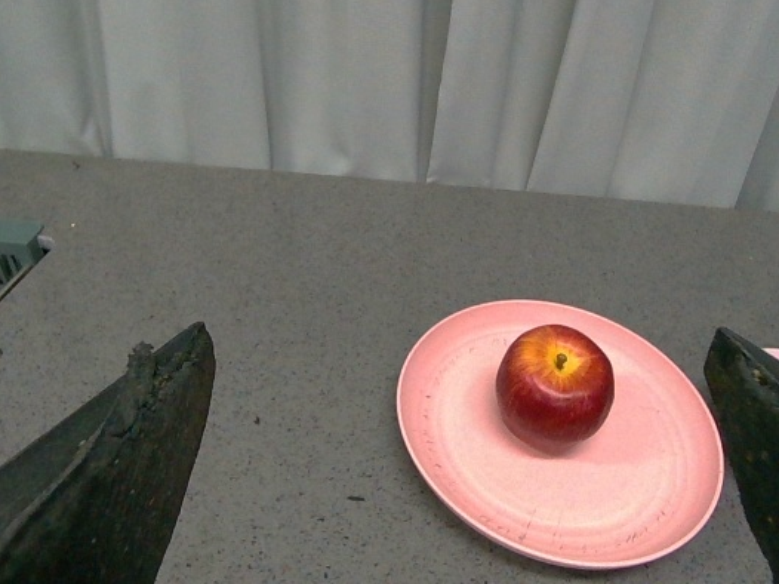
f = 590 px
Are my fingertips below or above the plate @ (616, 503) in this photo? Above
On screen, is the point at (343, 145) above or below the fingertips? Above
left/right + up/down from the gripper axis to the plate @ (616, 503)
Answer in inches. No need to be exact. Right by 5 inches, down by 11 inches
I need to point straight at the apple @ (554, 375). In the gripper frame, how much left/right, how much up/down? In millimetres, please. Right by 91 millimetres, down by 205 millimetres
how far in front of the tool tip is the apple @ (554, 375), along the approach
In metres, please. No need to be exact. About 0.21 metres
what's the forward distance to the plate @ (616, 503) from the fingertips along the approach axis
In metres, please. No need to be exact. About 0.17 metres
